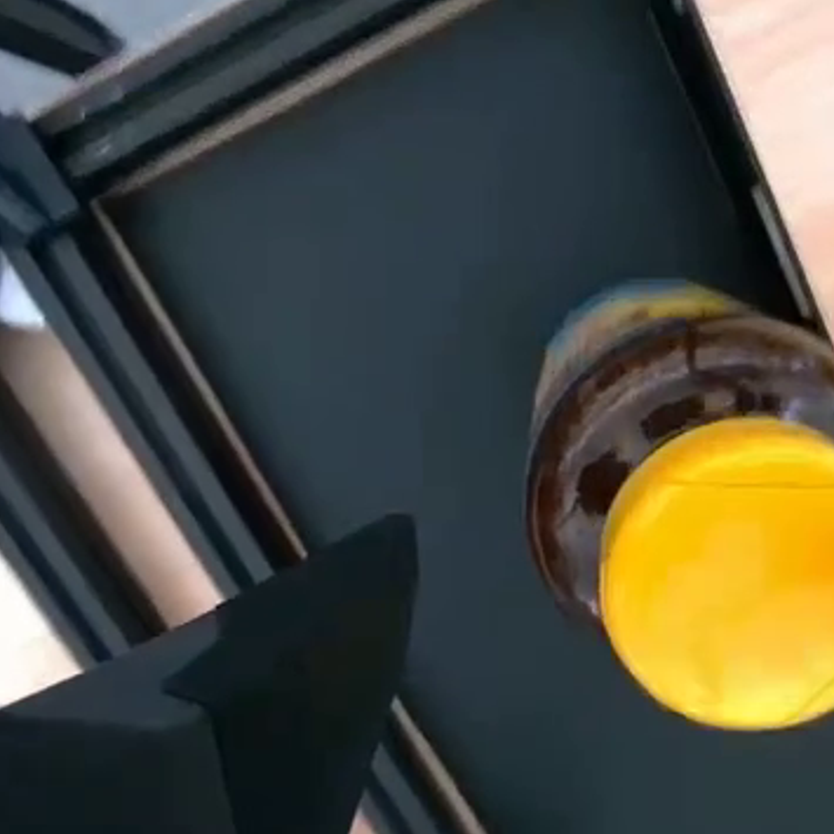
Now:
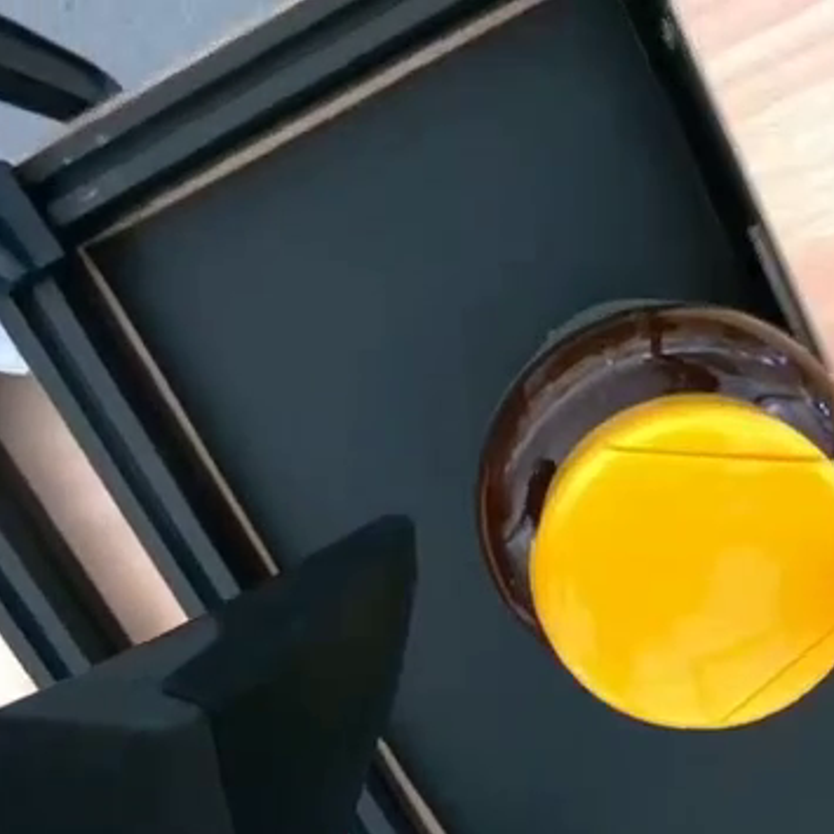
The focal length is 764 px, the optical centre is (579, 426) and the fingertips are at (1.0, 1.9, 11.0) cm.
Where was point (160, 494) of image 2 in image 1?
[178, 451]
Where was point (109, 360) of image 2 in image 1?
[125, 317]
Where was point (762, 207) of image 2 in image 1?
[765, 172]
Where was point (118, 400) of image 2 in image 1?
[135, 356]
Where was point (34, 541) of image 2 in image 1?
[50, 493]
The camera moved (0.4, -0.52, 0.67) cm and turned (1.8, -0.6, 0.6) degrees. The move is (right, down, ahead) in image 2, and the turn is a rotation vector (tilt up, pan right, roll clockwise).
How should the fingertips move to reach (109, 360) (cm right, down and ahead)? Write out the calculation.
Same point in image 1: (125, 317)
Lens distortion: small
Without the rotation = (125, 317) rotated by (-1.8, 0.6, -0.6) degrees = (137, 347)
Disparity in x = 137 - 109 = 28 px
Pixels from centre = 137 - 579 = -442 px
Depth = (focal length · move right - pixels from centre · move ahead) / disparity = (764 · 0.4 - (-442) · 0.67) / 28 = (305.6 - (-296.14)) / 28 = 601.74 / 28 = 21.5 cm
Right of the camera ≈ -13.4 cm
Down from the camera ≈ -1.9 cm
From the fingertips = (right, down, depth) - fingertips = (-13.4, -1.9, 21.5) - (1.0, 1.9, 11.0) = (-14.4, -3.8, 10.5) cm
Would closing now pinch that exact spot? no
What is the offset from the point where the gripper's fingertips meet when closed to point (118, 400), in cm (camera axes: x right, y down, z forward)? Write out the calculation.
Same point in image 1: (135, 356)
Lens distortion: small
Without the rotation = (135, 356) rotated by (-1.8, 0.6, -0.6) degrees = (146, 385)
Disparity in x = 146 - 118 = 28 px
Pixels from centre = 146 - 579 = -433 px
Depth = (focal length · move right - pixels from centre · move ahead) / disparity = (764 · 0.4 - (-433) · 0.67) / 28 = (305.6 - (-290.11)) / 28 = 595.71 / 28 = 21.3 cm
Right of the camera = (x - centre x) · depth / focal length = (118 - 579) · 21.3 / 764 = -12.9 cm
Down from the camera = (y - centre y) · depth / focal length = (400 - 426) · 21.3 / 764 = -0.7 cm
From the fingertips = (right, down, depth) - fingertips = (-12.9, -0.7, 21.3) - (1.0, 1.9, 11.0) = (-13.9, -2.6, 10.3) cm
Would closing now pinch that exact spot? no
